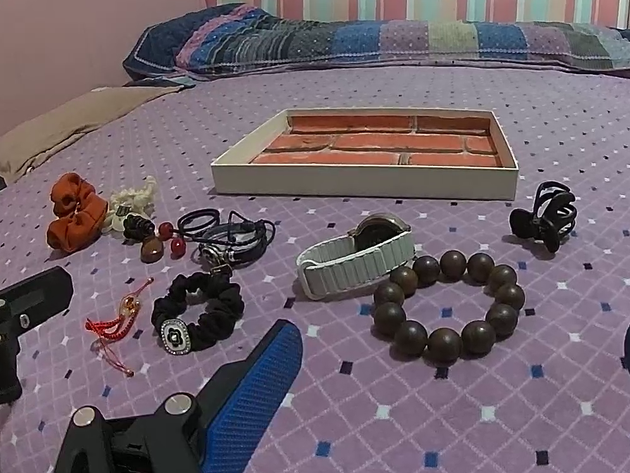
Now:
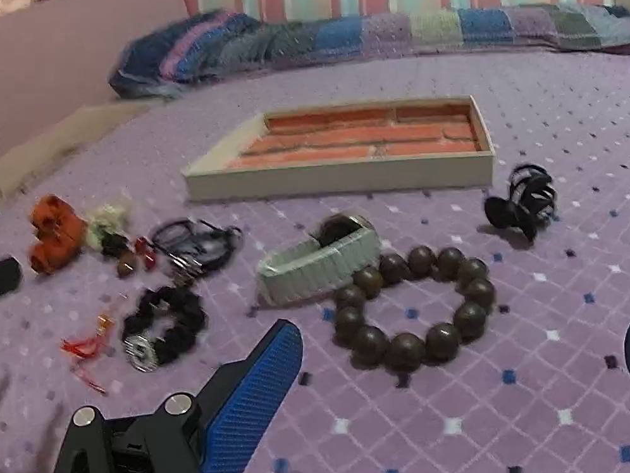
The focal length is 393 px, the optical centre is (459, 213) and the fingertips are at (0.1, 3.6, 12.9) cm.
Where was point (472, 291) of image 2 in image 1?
[504, 294]
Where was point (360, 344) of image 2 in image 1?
[403, 336]
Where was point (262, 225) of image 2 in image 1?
[292, 220]
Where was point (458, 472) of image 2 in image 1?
[493, 454]
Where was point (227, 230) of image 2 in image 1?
[258, 222]
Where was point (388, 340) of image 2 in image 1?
[427, 334]
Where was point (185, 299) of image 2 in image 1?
[222, 286]
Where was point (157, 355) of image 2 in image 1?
[190, 339]
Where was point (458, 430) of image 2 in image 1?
[492, 417]
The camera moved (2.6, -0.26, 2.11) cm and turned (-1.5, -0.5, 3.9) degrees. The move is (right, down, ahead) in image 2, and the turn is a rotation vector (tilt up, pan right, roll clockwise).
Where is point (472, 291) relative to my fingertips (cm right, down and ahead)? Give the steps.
Same point in image 1: (504, 294)
Lens distortion: small
Corrected for the turn = (504, 294) rotated by (1.5, 0.5, -3.9) degrees = (512, 280)
Parallax in x = 512 − 472 = 40 px
Pixels from centre = 512 − 459 = 53 px
Depth = (focal length × move right − pixels from centre × move ahead) / parallax = (393 × 2.6 − 53 × 2.11) / 40 = (1021.8 − 111.83) / 40 = 909.97 / 40 = 22.7 cm
Right of the camera = (x − centre x) × depth / focal length = (472 − 459) × 22.7 / 393 = 0.8 cm
Down from the camera = (y − centre y) × depth / focal length = (291 − 213) × 22.7 / 393 = 4.5 cm
From the fingertips = (right, down, depth) − fingertips = (0.8, 4.5, 22.7) − (0.1, 3.6, 12.9) = (0.7, 0.9, 9.8) cm
Between the fingers? no
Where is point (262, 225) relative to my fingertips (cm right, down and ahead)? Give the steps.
Same point in image 1: (292, 220)
Lens distortion: too large to triangulate
Estimated depth ≈ 31.5 cm
Right of the camera ≈ -17.4 cm
Down from the camera ≈ 1.1 cm
From the fingertips = (right, down, depth) − fingertips = (-17.4, 1.1, 31.5) − (0.1, 3.6, 12.9) = (-17.5, -2.5, 18.6) cm
Between the fingers? no
